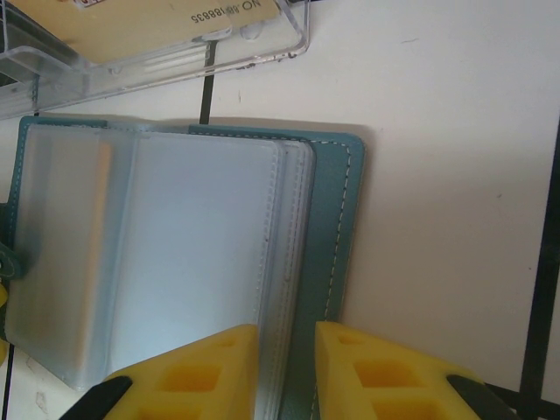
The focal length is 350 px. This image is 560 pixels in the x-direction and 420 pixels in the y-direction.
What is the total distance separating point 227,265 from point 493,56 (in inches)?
3.35

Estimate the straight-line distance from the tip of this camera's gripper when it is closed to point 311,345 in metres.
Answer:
0.007

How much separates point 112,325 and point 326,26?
4.72 inches

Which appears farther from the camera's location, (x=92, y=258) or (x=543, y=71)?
(x=92, y=258)

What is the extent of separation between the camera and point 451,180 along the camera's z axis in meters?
0.084

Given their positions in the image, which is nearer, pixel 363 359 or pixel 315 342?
pixel 363 359

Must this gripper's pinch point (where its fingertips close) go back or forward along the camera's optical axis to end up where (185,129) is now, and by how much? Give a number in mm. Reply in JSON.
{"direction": "forward", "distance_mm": 27}

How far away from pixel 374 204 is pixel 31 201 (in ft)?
0.461

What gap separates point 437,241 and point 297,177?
38mm

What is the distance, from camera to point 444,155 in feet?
0.278

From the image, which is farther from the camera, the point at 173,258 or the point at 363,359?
the point at 173,258

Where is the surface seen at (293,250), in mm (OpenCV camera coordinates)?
(4, 10, 91)

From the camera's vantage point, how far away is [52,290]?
0.443ft

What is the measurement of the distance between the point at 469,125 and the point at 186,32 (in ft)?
0.302

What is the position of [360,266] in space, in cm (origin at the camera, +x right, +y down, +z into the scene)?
(2.2, 1.4, 9.3)

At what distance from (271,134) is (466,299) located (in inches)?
2.69

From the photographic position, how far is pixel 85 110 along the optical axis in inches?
5.71

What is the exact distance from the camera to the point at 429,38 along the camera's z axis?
3.42 inches

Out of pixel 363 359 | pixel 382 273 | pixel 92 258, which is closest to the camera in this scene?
pixel 363 359

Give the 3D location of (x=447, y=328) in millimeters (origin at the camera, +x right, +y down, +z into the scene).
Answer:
(41, 28, 83)

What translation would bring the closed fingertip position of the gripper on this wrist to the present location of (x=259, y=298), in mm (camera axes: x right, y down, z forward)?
(-8, -11, 1)

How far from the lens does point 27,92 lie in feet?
0.534

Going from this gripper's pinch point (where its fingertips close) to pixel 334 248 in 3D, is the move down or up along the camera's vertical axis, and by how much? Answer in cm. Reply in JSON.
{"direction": "up", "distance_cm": 2.5}

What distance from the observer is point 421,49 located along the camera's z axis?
0.088 meters

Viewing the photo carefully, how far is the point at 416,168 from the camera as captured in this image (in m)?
0.088

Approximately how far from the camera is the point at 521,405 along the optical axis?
0.252ft

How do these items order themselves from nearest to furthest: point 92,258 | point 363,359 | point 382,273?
point 363,359
point 382,273
point 92,258
